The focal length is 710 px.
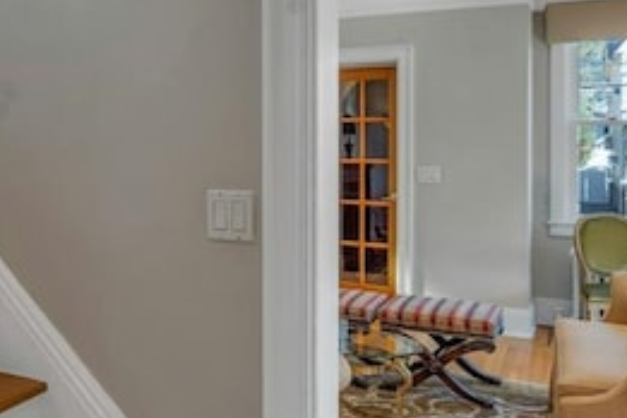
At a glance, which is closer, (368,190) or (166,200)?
(166,200)

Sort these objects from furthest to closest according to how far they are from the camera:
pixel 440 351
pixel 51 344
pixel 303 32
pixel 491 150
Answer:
pixel 491 150
pixel 440 351
pixel 51 344
pixel 303 32

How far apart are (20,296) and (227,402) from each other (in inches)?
25.1

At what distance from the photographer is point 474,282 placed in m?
5.46

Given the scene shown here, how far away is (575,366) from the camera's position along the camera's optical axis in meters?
3.01

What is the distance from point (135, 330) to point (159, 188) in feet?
1.17

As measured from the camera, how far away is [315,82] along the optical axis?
1.50 metres

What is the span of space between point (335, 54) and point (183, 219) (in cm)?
52

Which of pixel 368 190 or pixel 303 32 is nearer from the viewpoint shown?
pixel 303 32

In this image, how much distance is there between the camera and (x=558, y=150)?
5.61m

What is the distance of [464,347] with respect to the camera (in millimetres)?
3937

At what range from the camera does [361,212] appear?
233 inches

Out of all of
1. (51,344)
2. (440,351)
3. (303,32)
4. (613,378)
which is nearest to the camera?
(303,32)

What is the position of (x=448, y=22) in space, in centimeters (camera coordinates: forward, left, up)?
(534, -96, 138)

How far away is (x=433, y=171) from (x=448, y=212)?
0.32m

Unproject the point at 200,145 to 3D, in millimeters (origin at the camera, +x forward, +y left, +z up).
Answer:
(1622, 268, 150)

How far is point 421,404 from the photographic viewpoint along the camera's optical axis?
3828 mm

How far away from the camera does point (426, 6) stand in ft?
17.6

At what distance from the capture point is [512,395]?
4.06 metres

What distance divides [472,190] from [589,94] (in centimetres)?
116

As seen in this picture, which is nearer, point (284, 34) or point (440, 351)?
point (284, 34)

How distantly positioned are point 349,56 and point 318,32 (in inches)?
165

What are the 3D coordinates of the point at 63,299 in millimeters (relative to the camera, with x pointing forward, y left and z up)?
(1782, 653, -234)
